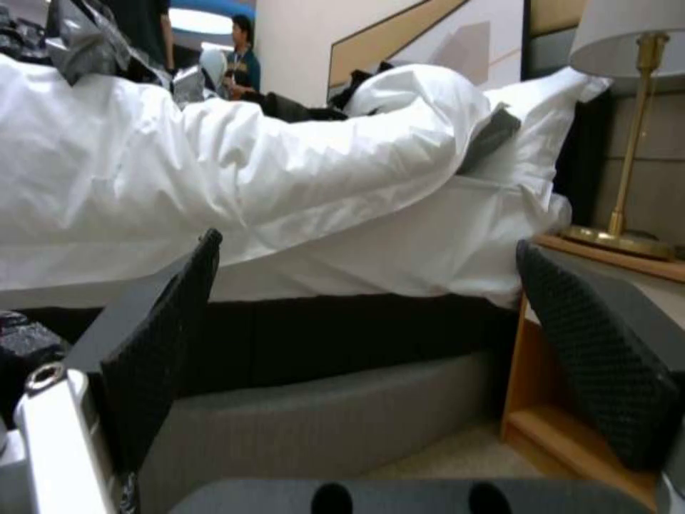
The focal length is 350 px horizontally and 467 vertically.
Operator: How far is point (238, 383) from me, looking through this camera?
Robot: 565 mm
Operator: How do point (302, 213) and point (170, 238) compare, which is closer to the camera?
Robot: point (170, 238)
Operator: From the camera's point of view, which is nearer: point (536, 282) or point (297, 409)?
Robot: point (536, 282)
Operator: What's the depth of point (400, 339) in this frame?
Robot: 730 mm
